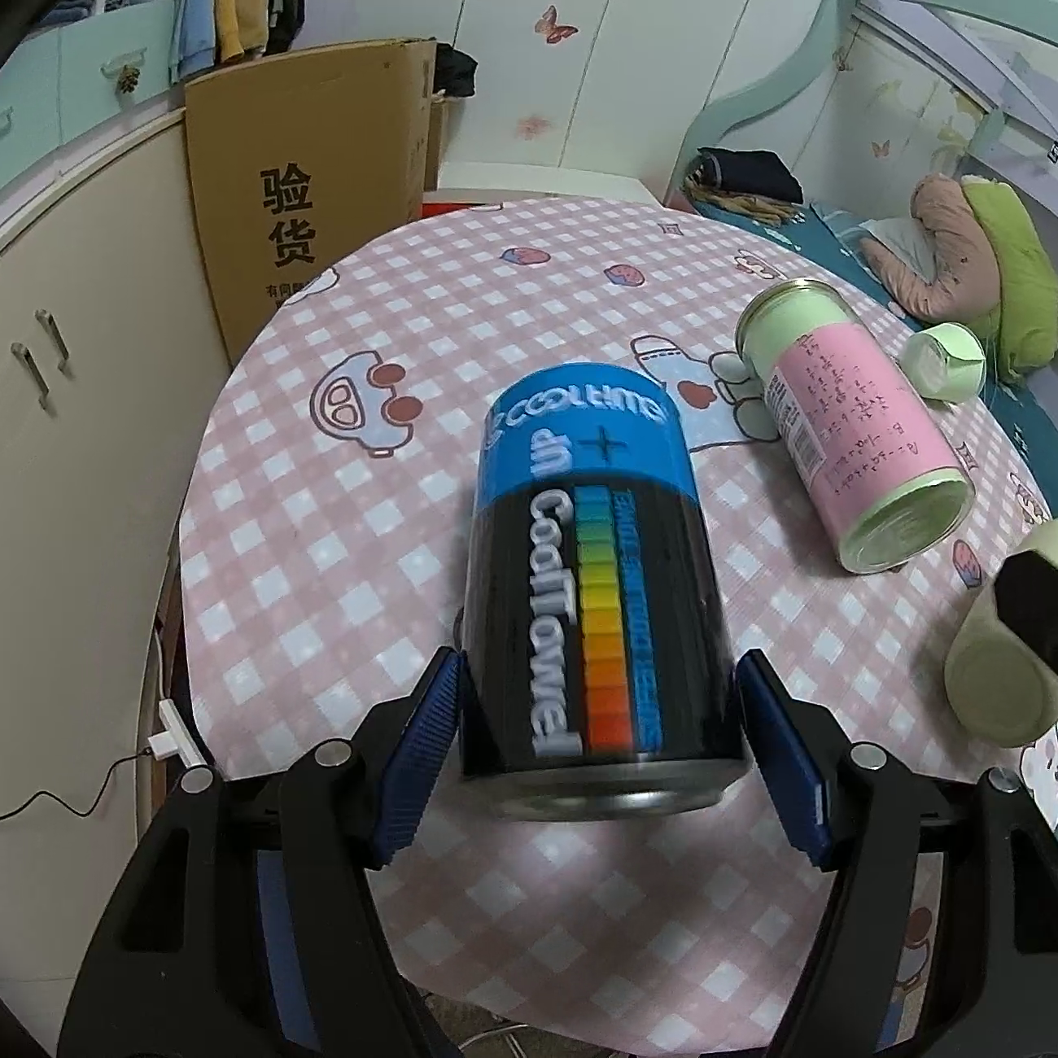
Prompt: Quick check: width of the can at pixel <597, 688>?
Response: 2.2 inches

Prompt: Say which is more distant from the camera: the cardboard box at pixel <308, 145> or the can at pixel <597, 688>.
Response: the cardboard box

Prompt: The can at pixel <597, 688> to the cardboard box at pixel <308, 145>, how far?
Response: 38.8 inches

